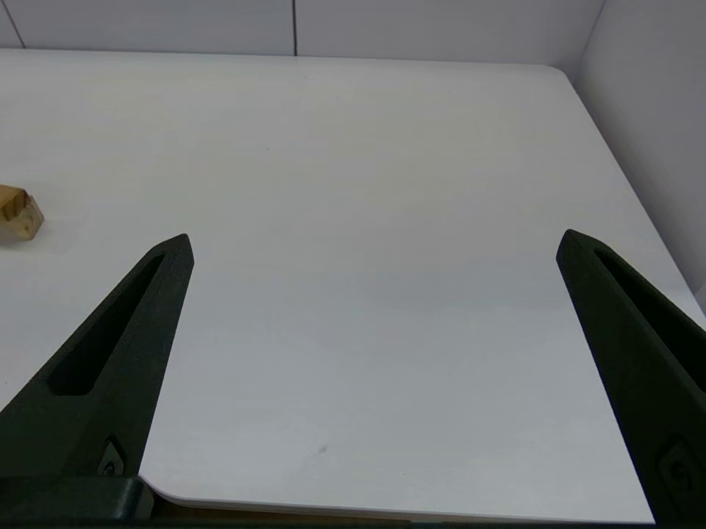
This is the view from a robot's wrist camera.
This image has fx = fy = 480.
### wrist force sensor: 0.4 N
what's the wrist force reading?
0.4 N

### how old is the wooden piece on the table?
Can't tell from the photo.

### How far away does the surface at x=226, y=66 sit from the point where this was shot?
Around 66.0 cm

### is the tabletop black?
No, it's white.

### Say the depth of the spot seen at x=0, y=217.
Around 38.2 cm

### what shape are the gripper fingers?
They're long wedges that taper toward blunt tips.

